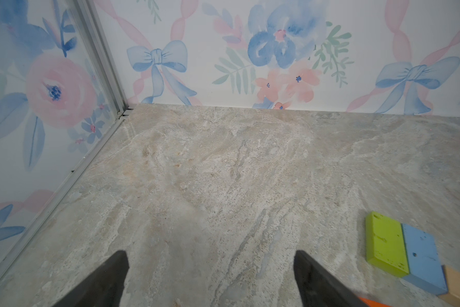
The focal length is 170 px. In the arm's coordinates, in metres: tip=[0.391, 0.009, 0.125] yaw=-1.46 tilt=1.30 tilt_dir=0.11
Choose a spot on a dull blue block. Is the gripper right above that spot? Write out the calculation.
Dull blue block: pixel (417, 254)
Going straight down, the gripper lands at: (213, 303)
Error right in the image ~ 0.221 m
Error up in the image ~ 0.036 m
Image right, in the arm's axes = (cos(yaw), sin(yaw)) = (cos(-1.46), sin(-1.46)) = (0.111, -0.994)
Image up, in the arm's axes = (-sin(yaw), cos(yaw)) = (0.994, 0.111)
Move = error right * image right + error up * image up = 0.221 * (0.111, -0.994) + 0.036 * (0.994, 0.111) = (0.060, -0.216) m
Goal = tip + move = (0.391, 0.009) + (0.060, -0.216) = (0.451, -0.207) m
Distance to move = sqrt(0.060**2 + (-0.216)**2) = 0.224 m
Lined up (within 0.02 m)? 0.224 >= 0.02, so no
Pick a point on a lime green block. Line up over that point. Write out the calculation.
Lime green block: pixel (386, 253)
Going straight down, the gripper lands at: (213, 303)
Error right in the image ~ 0.188 m
Error up in the image ~ 0.036 m
Image right, in the arm's axes = (cos(yaw), sin(yaw)) = (cos(-1.46), sin(-1.46)) = (0.111, -0.994)
Image up, in the arm's axes = (-sin(yaw), cos(yaw)) = (0.994, 0.111)
Move = error right * image right + error up * image up = 0.188 * (0.111, -0.994) + 0.036 * (0.994, 0.111) = (0.057, -0.183) m
Goal = tip + move = (0.391, 0.009) + (0.057, -0.183) = (0.448, -0.174) m
Distance to move = sqrt(0.057**2 + (-0.183)**2) = 0.192 m
Lined up to begin with (within 0.02 m)? 0.192 >= 0.02, so no
